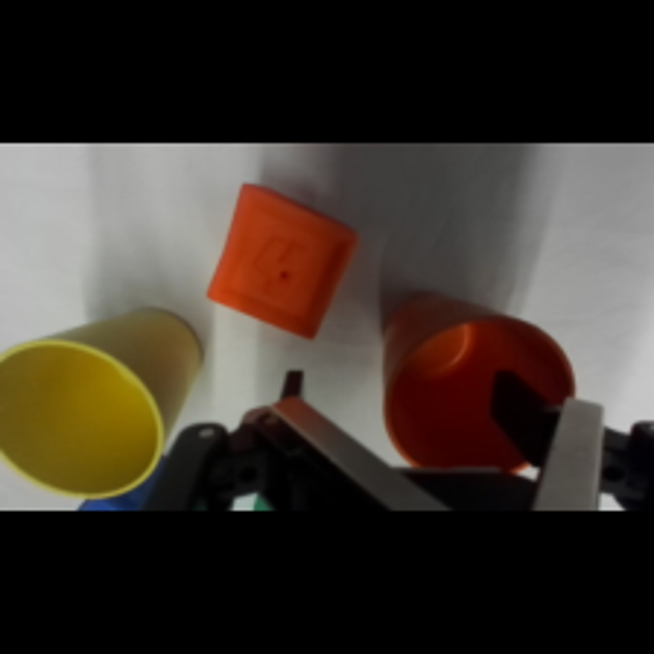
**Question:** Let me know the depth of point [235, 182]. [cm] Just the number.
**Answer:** 19.3

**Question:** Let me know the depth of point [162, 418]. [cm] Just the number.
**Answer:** 15.3

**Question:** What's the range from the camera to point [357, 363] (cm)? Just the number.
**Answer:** 22.7

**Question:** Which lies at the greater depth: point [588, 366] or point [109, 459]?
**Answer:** point [588, 366]

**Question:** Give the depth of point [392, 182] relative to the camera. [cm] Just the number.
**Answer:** 19.3

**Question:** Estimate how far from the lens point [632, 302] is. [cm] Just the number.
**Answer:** 21.3

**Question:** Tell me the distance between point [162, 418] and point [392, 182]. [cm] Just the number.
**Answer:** 16.5

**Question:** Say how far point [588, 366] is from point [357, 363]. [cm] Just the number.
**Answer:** 14.8

